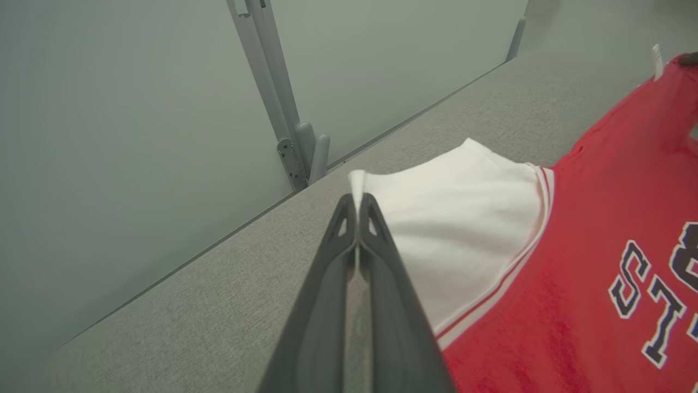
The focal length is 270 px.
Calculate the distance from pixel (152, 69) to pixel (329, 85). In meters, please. 0.311 m
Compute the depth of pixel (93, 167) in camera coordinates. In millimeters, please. 377 mm
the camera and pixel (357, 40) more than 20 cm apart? Yes
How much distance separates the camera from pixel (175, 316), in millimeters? 222 mm
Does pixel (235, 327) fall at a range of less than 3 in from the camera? No
